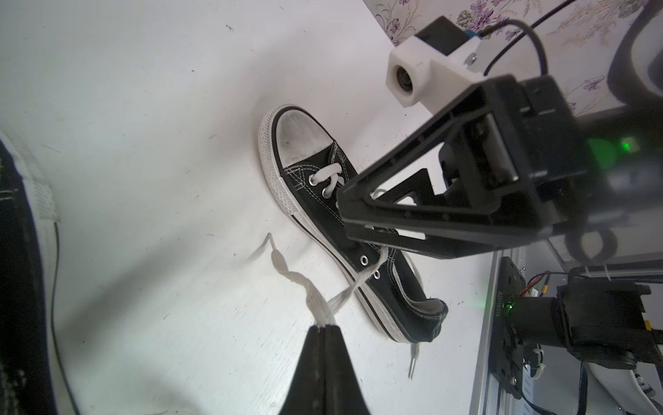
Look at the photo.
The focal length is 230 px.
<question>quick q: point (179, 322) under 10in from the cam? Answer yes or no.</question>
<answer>yes</answer>
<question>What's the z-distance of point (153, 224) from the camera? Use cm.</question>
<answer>around 16.3cm</answer>
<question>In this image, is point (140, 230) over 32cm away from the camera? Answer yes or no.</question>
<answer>no</answer>
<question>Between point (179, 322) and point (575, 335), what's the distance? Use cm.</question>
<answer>around 45.3cm</answer>
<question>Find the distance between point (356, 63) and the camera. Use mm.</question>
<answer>around 353mm</answer>
